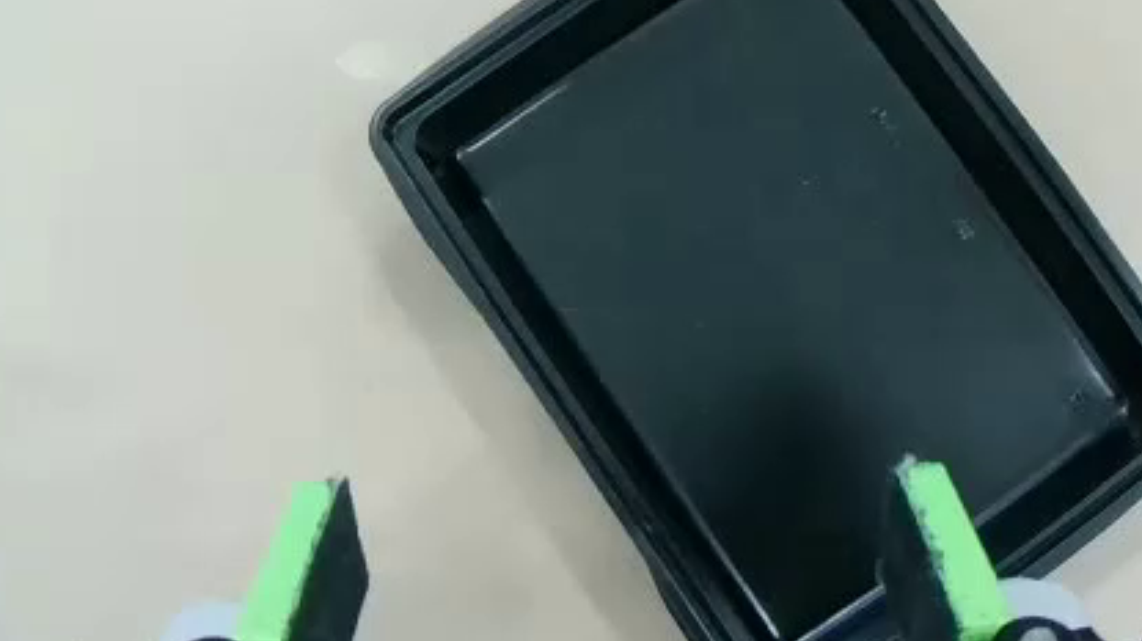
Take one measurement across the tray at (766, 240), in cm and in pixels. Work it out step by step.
Actual size ≈ 13.4 cm
Edges: (567, 436), (1023, 123)
Size in the image = √((1023 − 567)² + (436 − 123)²) = 553 px
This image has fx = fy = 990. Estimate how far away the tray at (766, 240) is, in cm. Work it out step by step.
Distance from the camera = focal length × actual size ÷ size in the image = 990 × 13.4 ÷ 553 = 24.0 cm
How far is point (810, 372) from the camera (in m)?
0.254
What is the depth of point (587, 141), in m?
0.271
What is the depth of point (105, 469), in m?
0.274
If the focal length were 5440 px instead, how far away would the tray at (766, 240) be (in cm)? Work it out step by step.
Distance from the camera = focal length × actual size ÷ size in the image = 5440 × 13.4 ÷ 553 = 131.8 cm
